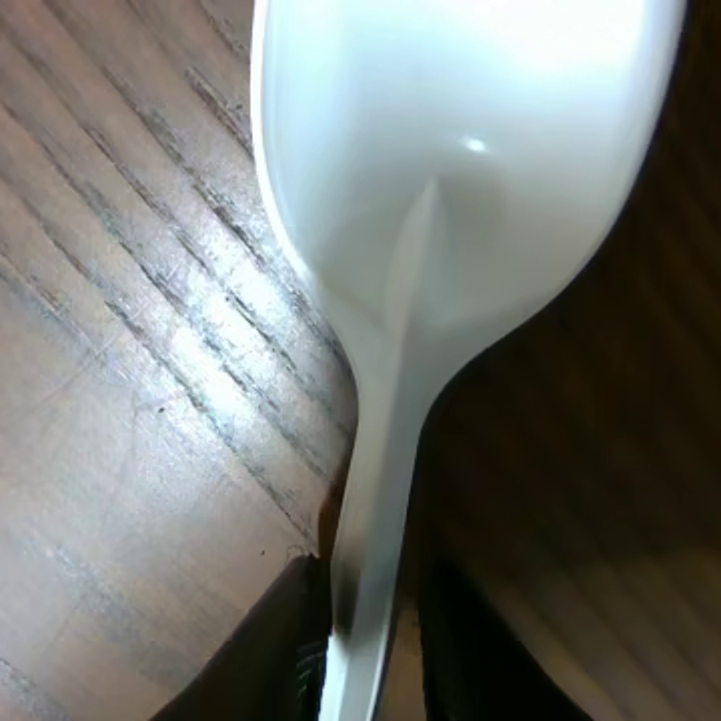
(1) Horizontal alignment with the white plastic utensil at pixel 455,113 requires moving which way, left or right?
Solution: It's right for the white plastic utensil at pixel 455,113.
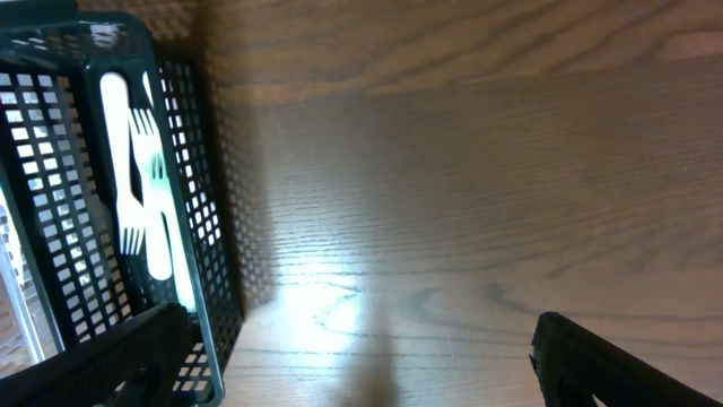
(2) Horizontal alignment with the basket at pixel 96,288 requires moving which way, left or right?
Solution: It's left for the basket at pixel 96,288.
